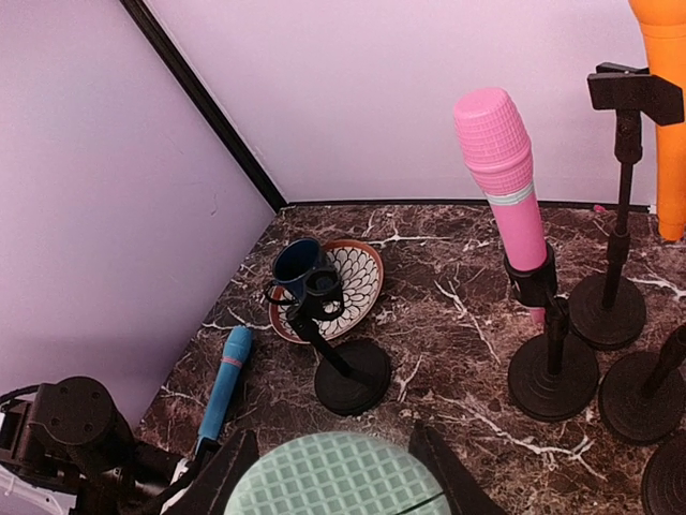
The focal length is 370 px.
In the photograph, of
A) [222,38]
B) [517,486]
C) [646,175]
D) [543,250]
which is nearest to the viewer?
[543,250]

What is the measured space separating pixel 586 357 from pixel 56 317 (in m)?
0.824

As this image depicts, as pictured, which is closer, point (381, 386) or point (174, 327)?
point (381, 386)

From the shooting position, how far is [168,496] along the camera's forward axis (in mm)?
186

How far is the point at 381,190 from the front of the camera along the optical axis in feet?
2.438

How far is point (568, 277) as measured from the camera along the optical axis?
16.98 inches

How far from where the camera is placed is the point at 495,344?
1.403ft

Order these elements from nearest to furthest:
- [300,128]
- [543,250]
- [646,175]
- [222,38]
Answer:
[543,250], [646,175], [222,38], [300,128]

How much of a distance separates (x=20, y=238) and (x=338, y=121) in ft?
2.028

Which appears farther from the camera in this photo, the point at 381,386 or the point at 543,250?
the point at 381,386

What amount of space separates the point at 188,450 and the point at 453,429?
1.416ft

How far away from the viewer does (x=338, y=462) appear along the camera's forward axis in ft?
0.235

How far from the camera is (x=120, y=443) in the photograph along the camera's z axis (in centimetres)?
21.9

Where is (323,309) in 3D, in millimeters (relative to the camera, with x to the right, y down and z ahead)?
(-10, 54, 379)

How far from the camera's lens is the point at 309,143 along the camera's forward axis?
730 mm

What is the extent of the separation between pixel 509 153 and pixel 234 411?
54.1cm

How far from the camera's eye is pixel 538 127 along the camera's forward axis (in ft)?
1.508

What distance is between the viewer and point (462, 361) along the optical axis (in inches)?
17.18

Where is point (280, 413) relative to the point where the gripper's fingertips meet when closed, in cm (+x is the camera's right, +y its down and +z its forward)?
(-7.9, 17.8, 41.4)

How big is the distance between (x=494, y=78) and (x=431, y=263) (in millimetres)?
297

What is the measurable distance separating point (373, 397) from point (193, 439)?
0.330 meters

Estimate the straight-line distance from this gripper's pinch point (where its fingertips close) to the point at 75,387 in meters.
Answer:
0.227

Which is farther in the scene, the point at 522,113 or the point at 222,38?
the point at 222,38

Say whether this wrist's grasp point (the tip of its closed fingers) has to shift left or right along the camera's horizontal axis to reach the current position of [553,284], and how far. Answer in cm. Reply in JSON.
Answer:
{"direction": "right", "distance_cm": 17.9}

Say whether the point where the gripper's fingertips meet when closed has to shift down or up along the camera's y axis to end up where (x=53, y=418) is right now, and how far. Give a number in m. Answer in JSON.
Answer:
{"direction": "down", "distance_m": 0.060}

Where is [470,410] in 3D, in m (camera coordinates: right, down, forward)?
(0.162, 0.180, 0.389)

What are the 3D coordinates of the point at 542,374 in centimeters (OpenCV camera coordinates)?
(23.6, 13.1, 35.2)
